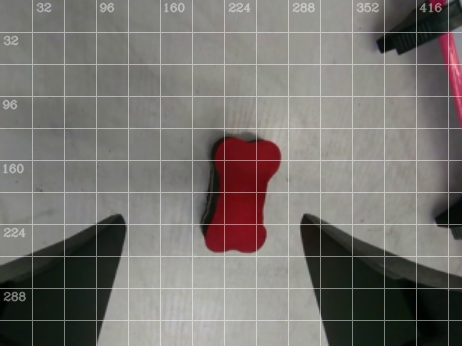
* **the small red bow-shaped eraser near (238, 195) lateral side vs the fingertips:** right
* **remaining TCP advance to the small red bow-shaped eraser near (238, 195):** 0.026 m
